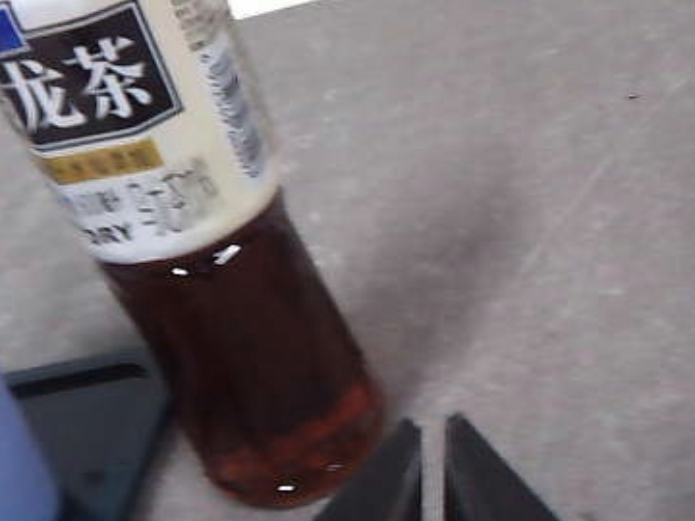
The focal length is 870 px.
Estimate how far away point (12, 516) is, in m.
0.27
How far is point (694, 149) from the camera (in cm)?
37.7
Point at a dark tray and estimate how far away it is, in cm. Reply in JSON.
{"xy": [97, 410], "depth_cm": 33.3}
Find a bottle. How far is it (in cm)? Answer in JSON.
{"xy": [89, 14], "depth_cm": 19.3}
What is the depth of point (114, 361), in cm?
34.7
